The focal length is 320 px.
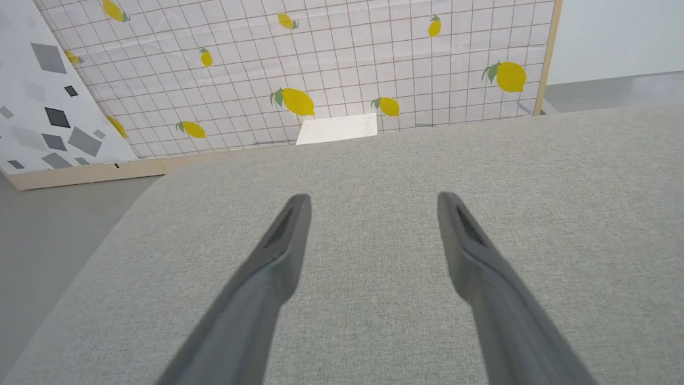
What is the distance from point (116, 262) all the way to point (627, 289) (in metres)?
0.450

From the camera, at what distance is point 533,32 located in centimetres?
75.8

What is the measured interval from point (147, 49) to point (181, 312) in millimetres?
845

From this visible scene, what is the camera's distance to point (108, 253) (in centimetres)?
36.1

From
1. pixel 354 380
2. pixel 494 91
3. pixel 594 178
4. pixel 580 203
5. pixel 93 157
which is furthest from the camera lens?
pixel 93 157

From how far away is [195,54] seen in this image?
856 millimetres

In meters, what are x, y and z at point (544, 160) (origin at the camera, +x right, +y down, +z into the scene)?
(0.212, -0.034, 0.319)

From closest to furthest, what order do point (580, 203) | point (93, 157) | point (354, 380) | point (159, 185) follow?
point (354, 380) < point (580, 203) < point (159, 185) < point (93, 157)

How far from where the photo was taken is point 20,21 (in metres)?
0.812

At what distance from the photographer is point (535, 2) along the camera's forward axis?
714mm

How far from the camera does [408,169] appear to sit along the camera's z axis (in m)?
0.349

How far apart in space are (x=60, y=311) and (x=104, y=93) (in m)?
0.864

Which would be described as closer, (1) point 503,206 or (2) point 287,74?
(1) point 503,206

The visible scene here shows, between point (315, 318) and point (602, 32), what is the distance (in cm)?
120.2

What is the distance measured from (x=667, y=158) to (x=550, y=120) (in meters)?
0.133

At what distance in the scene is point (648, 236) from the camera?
0.227 meters

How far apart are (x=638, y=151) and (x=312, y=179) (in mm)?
348

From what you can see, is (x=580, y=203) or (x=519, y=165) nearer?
(x=580, y=203)

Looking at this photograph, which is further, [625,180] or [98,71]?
[98,71]

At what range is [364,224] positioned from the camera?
0.970 feet

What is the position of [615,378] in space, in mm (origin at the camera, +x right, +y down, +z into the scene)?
(156, 107, 171)

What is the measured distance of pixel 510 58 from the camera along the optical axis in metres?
0.805

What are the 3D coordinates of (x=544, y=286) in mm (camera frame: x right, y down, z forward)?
(143, 66, 217)
